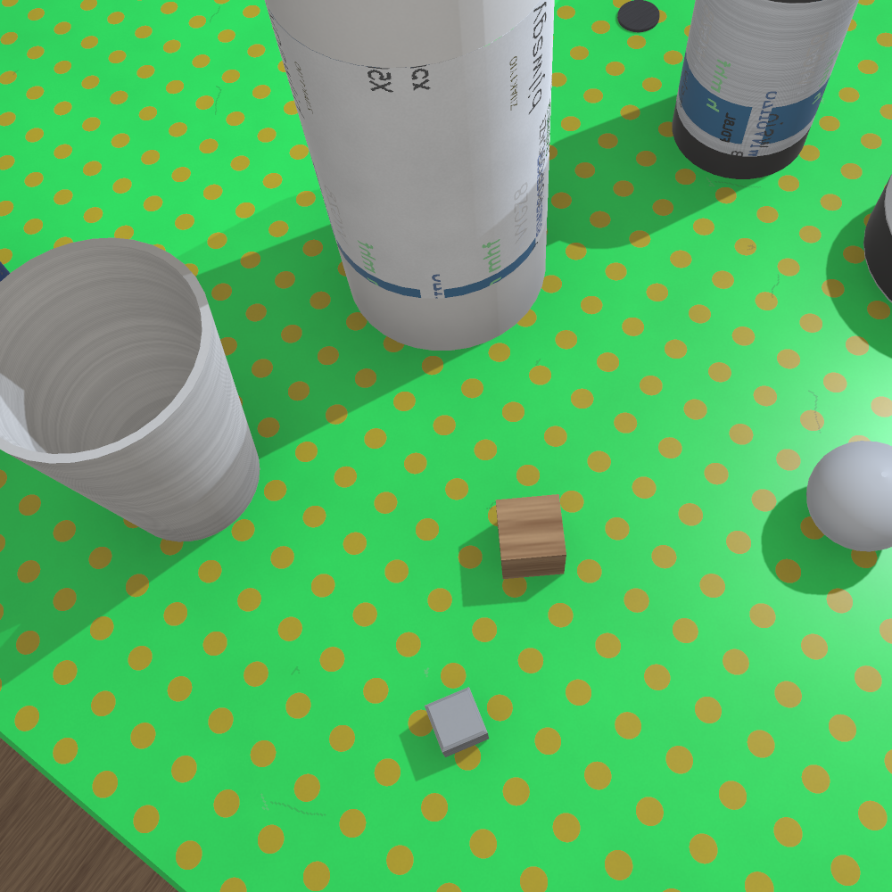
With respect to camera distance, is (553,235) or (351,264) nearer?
(351,264)

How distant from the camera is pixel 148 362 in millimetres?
362

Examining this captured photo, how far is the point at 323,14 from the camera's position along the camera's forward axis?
0.254m

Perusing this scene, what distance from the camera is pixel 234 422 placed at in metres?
0.332

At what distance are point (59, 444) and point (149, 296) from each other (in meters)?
0.062

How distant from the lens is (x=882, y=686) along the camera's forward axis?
0.334 meters

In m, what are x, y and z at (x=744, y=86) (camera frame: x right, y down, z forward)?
(0.120, -0.145, 0.383)

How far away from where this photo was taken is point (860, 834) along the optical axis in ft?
1.034

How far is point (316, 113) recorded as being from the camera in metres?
0.297

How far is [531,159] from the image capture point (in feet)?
1.066

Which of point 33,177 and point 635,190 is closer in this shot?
point 635,190

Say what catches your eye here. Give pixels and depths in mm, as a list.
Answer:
- block (457, 722): 324 mm
- coin (638, 16): 474 mm

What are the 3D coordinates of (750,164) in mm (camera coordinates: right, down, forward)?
(135, -125, 421)

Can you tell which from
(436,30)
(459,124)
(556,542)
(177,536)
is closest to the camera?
(436,30)

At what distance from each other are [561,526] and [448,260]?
4.14 inches

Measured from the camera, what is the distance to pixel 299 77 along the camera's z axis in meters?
0.288

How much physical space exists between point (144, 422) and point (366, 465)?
9.2cm

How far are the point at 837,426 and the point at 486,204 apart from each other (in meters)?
0.168
